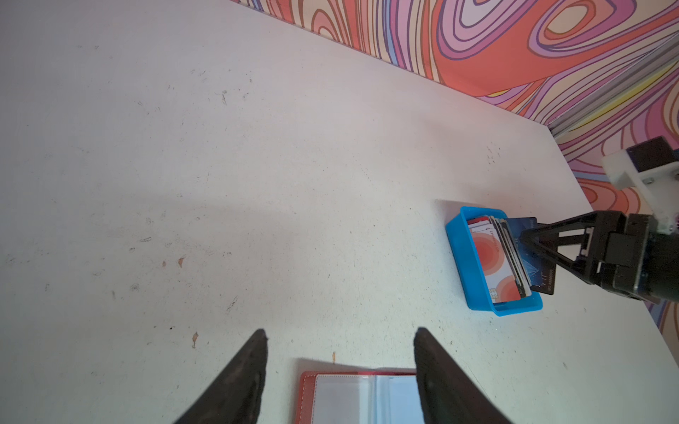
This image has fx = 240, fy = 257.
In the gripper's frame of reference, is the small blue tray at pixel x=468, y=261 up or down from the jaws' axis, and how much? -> down: 110 mm
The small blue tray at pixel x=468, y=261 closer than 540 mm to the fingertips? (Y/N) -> Y
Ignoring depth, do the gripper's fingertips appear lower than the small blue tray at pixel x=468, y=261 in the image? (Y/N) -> Y
